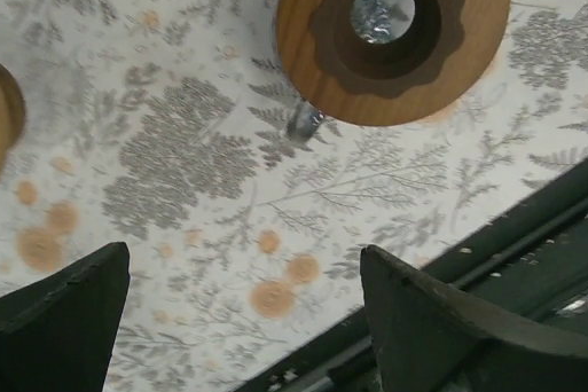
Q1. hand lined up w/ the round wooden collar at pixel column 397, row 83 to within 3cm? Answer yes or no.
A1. No

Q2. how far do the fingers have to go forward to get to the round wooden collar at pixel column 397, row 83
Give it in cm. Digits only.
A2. 9.6

